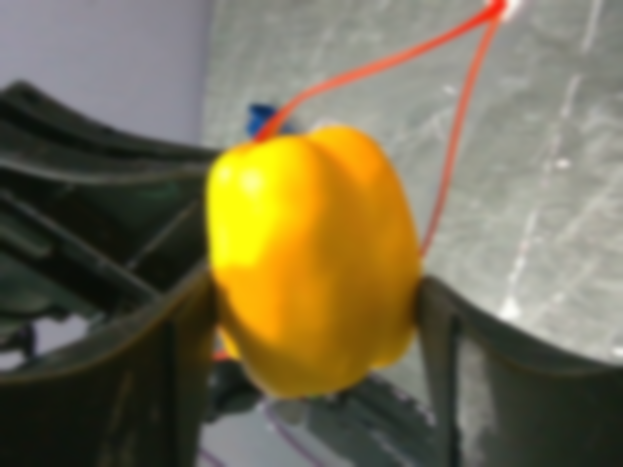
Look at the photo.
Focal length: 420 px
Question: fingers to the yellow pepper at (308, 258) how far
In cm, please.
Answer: The yellow pepper at (308, 258) is located 3.9 cm from the end effector's fingertips.

